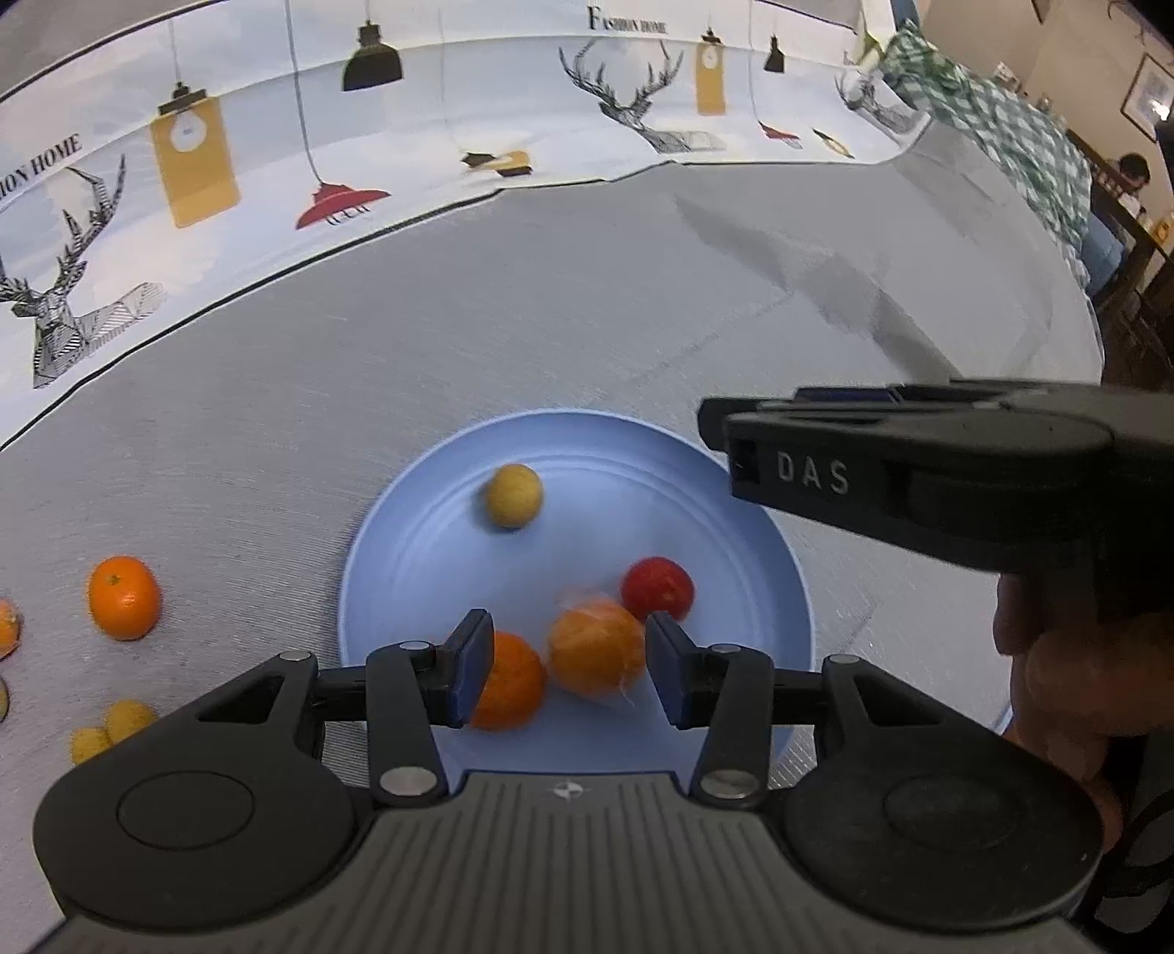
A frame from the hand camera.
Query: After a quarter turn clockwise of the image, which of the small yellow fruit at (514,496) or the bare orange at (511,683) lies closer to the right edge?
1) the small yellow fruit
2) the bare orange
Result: 1) the small yellow fruit
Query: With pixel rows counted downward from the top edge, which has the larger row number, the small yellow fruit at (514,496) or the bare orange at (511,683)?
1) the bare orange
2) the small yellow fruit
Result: 1) the bare orange
